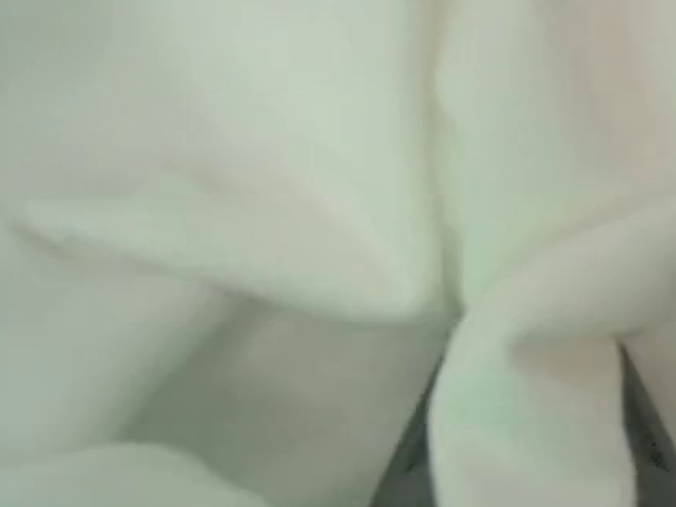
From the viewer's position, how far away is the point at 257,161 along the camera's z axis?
0.091 m

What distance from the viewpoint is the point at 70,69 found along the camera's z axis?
0.099 metres

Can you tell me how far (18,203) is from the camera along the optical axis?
100 mm

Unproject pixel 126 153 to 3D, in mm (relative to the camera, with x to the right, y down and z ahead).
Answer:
(-22, -11, 95)

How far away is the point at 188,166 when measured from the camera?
0.305ft

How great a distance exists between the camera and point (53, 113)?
0.099 m

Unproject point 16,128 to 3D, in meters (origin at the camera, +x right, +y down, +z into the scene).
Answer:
(-0.035, -0.014, 0.100)

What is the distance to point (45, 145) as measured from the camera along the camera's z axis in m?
0.099

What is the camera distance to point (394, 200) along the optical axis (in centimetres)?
8.7

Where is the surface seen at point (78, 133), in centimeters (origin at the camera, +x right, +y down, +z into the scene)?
(-2.8, -1.3, 9.7)

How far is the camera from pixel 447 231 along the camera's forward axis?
8.7 centimetres

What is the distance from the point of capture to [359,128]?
8.8 centimetres
